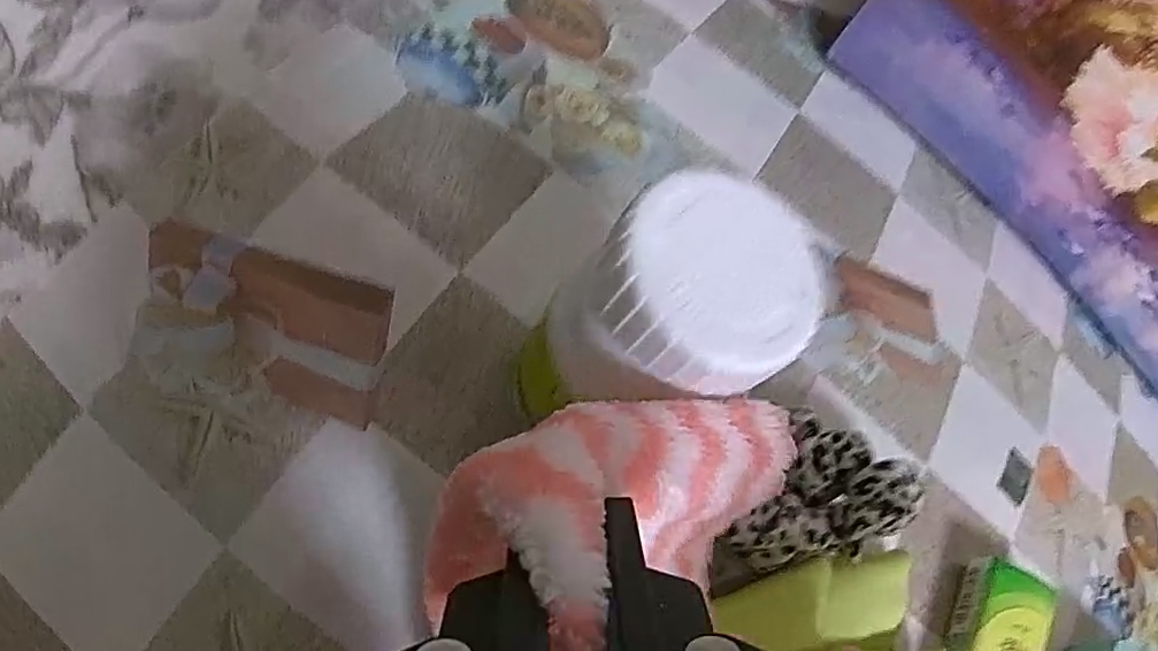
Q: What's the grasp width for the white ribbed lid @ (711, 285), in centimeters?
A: 5.0 cm.
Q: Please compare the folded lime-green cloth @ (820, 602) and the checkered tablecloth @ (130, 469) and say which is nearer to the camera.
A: The checkered tablecloth.
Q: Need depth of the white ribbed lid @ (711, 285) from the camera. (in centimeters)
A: 15.0 cm.
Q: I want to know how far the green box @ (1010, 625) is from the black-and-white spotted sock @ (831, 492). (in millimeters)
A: 114 mm.
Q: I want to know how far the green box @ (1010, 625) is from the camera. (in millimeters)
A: 230 mm.
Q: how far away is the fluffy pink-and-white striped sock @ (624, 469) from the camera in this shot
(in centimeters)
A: 13.2 cm.
